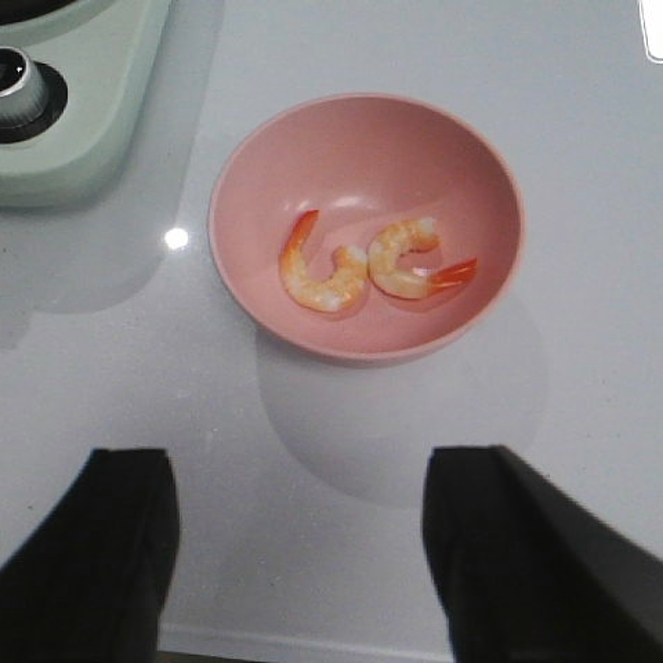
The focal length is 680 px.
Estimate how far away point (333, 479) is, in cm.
30.4
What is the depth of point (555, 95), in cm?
39.7
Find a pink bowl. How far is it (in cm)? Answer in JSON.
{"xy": [369, 159], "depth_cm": 34.1}
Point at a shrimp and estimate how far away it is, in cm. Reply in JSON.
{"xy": [336, 293], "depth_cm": 33.0}
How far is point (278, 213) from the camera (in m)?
0.340
